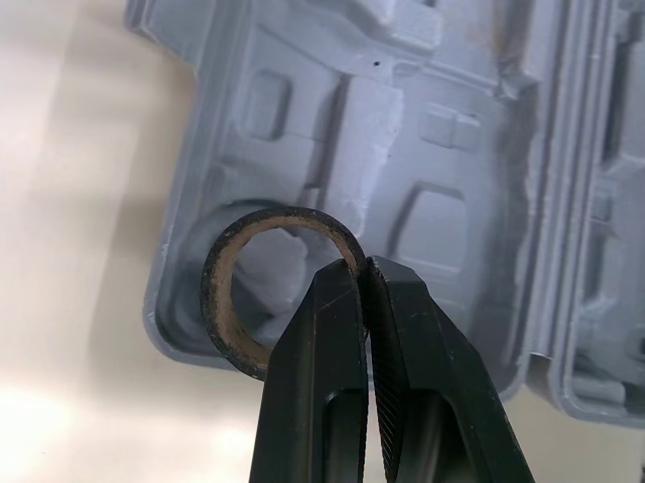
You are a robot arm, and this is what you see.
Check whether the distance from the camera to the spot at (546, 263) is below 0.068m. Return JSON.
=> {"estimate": false}
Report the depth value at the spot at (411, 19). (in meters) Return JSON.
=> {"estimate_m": 0.133}
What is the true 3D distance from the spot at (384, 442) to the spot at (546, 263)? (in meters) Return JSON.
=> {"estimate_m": 0.095}
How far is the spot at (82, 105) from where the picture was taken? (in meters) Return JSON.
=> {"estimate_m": 0.119}
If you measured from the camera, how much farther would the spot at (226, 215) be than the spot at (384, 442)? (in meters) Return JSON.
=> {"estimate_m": 0.047}
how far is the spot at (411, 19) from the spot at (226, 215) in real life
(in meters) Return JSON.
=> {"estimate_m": 0.091}
